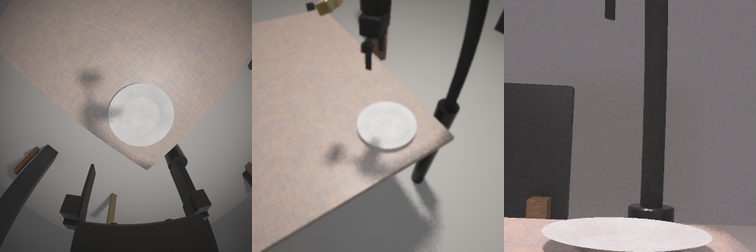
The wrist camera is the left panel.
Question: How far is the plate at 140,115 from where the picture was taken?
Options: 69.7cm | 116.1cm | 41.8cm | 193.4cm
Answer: 41.8cm

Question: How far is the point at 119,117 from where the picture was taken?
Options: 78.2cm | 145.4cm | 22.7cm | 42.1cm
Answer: 42.1cm

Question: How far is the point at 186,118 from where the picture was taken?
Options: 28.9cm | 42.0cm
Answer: 42.0cm

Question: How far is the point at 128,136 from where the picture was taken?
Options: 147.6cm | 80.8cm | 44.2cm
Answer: 44.2cm

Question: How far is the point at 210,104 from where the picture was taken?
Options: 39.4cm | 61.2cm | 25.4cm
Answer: 39.4cm

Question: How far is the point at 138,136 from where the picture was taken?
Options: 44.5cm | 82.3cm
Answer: 44.5cm

